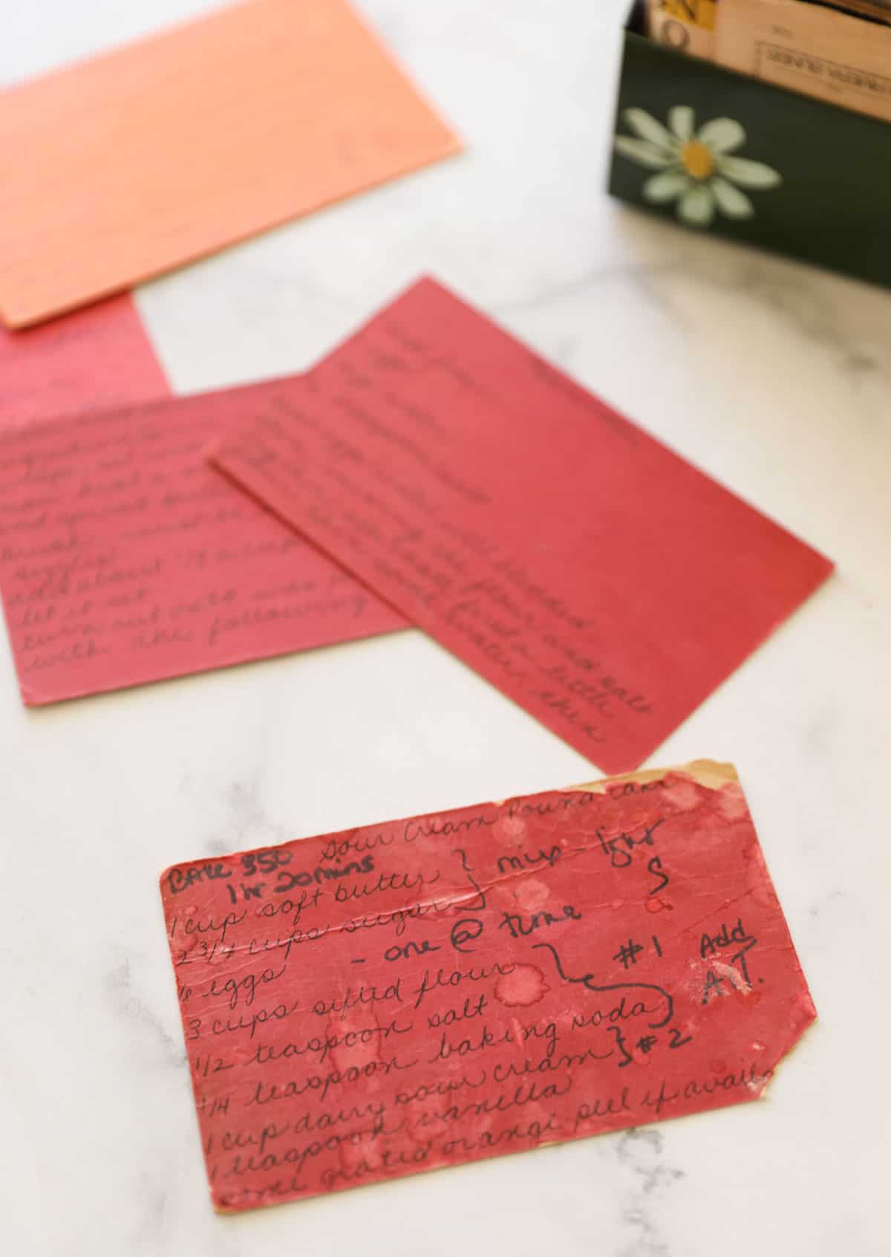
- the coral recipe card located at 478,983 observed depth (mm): 393
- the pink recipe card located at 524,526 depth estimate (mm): 441
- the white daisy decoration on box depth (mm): 462
